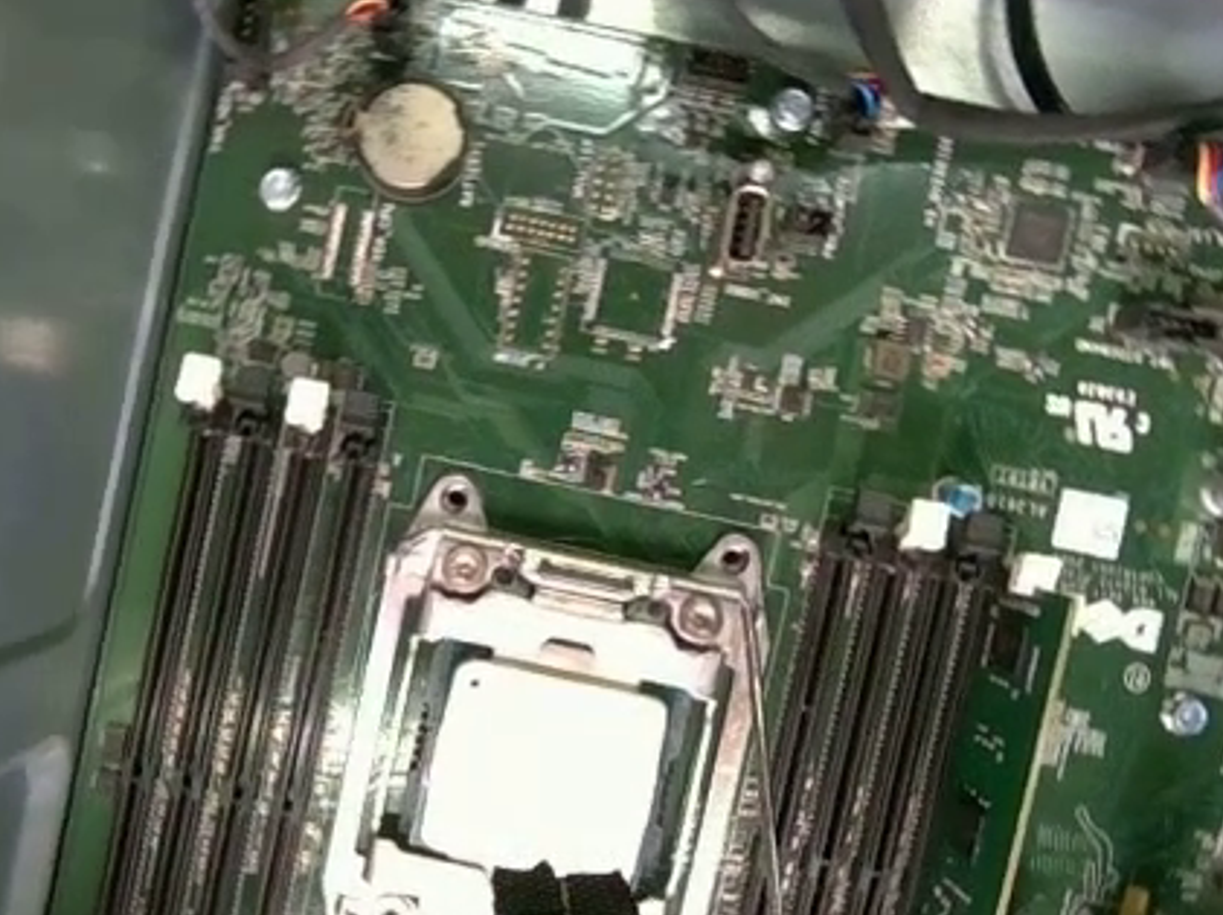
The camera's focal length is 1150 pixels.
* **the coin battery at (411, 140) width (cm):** 2
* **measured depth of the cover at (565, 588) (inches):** 9
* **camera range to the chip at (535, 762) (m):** 0.22
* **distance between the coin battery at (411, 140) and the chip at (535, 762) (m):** 0.12
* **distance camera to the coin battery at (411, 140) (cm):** 22
